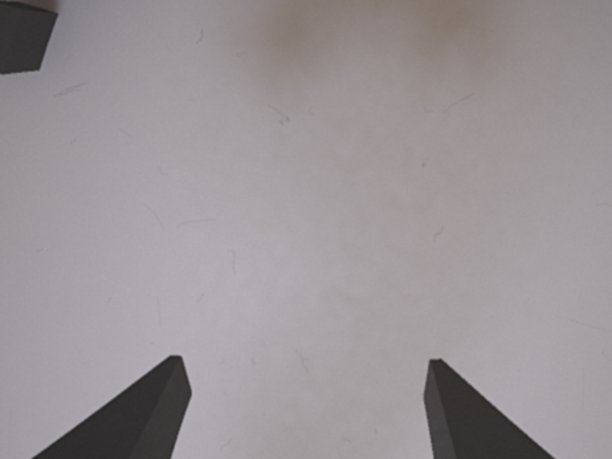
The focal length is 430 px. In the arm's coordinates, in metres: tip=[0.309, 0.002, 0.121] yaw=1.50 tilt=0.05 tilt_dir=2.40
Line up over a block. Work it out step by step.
Block: pixel (8, 36)
Going straight down, the gripper lands at: (316, 219)
Gap right in the picture ≈ -0.139 m
Gap up in the picture ≈ 0.109 m
Picture right, in the arm's axes = (cos(yaw), sin(yaw)) = (cos(1.50), sin(1.50)) = (0.071, 0.997)
Picture up, in the arm's axes = (-sin(yaw), cos(yaw)) = (-0.997, 0.071)
Move = gap right · picture right + gap up · picture up = -0.139 · (0.071, 0.997) + 0.109 · (-0.997, 0.071) = (-0.119, -0.131) m
Goal = tip + move = (0.309, 0.002) + (-0.119, -0.131) = (0.190, -0.129) m
Length of the move = √((-0.119)² + (-0.131)²) = 0.177 m
Lined up already (within 0.02 m)? 0.177 ≥ 0.02, so no
